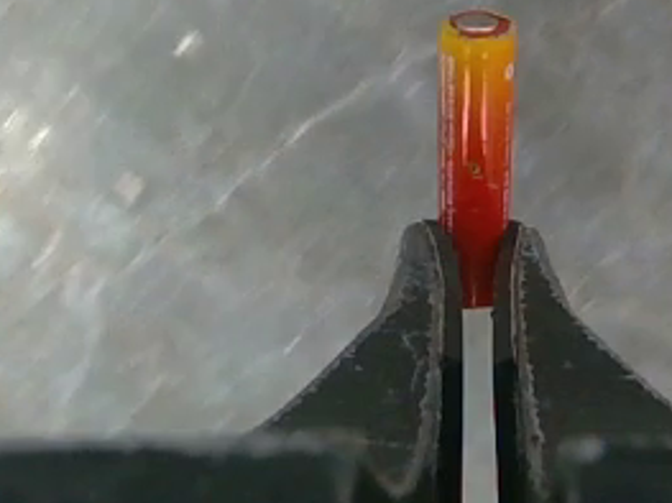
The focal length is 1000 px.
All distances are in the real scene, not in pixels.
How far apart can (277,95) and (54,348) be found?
0.190ft

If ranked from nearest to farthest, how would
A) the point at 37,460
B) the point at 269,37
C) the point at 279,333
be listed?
the point at 37,460 < the point at 269,37 < the point at 279,333

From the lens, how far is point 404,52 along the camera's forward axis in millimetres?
165

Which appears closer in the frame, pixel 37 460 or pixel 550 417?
pixel 37 460

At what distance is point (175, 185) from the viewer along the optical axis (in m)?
0.17

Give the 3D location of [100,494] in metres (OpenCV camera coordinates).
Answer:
(-0.008, 0.008, 0.036)

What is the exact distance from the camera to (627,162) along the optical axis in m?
0.18

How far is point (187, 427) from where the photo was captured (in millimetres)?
192

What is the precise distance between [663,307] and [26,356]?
0.12m

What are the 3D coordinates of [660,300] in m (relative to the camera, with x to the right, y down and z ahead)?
(0.065, 0.010, 0.195)

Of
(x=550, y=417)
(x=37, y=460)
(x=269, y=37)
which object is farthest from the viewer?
(x=269, y=37)

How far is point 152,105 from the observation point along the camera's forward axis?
0.539ft

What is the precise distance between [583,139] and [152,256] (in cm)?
7.8

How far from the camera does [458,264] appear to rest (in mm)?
128

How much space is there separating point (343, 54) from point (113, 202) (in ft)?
0.15

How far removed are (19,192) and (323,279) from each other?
5.2 centimetres

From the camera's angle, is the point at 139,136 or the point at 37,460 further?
the point at 139,136

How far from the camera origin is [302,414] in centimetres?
8.5

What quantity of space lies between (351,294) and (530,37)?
0.06 meters

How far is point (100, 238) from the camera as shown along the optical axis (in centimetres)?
17.4

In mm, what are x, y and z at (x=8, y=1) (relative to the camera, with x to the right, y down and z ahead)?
(-48, -38, 154)

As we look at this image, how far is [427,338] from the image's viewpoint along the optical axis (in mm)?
100

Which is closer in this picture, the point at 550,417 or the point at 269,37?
the point at 550,417
